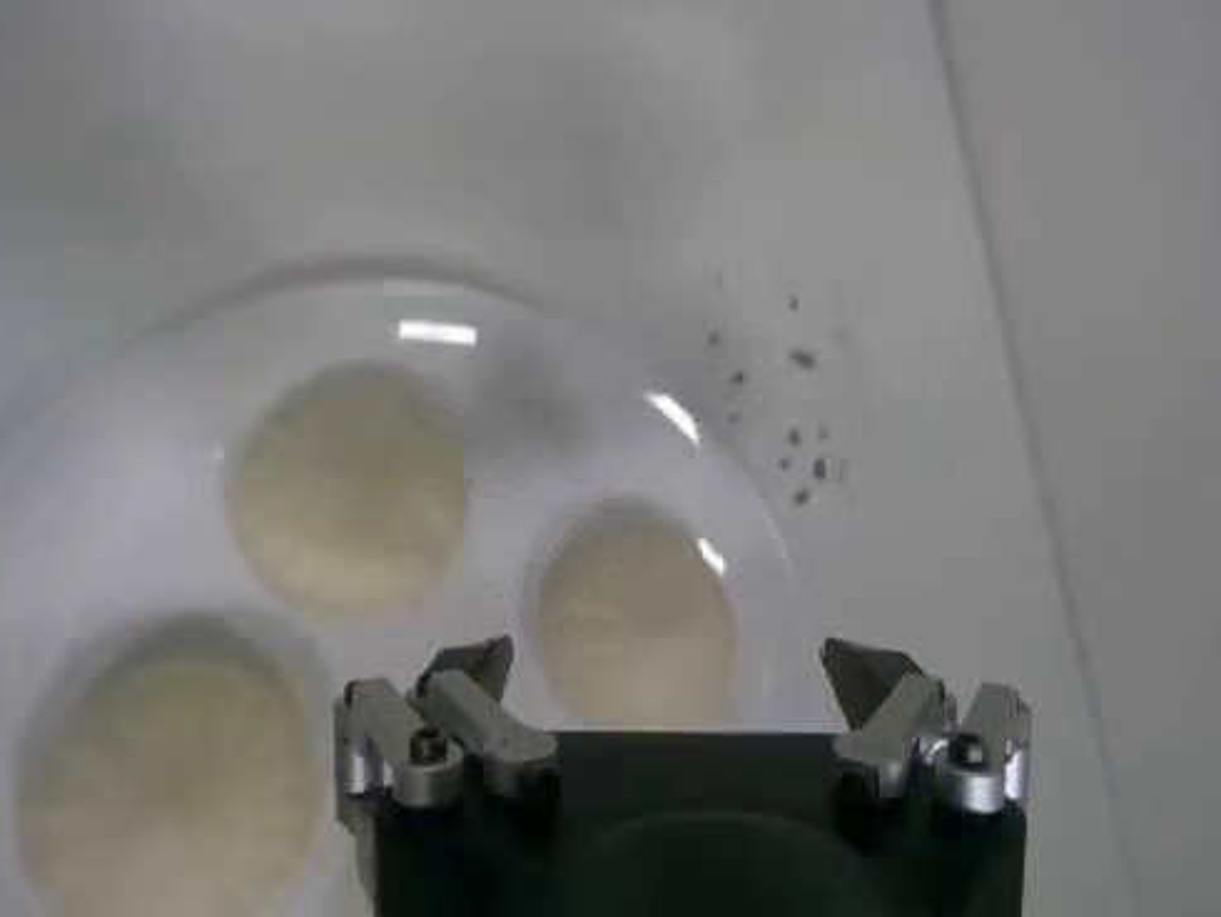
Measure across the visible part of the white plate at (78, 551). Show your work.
Physical size ≈ 15.8 cm
Edge pixels: (217, 310), (324, 758)
Size in the image = √((324 − 217)² + (758 − 310)²) = 461 px
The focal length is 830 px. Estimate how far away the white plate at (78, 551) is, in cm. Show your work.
Distance = focal length × physical size ÷ size in the image = 830 × 15.8 ÷ 461 = 28.4 cm
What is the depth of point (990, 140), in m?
0.495
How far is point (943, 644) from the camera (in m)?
0.412
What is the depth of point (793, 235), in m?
0.430
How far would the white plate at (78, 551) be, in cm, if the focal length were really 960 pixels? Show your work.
Distance = focal length × physical size ÷ size in the image = 960 × 15.8 ÷ 461 = 32.9 cm
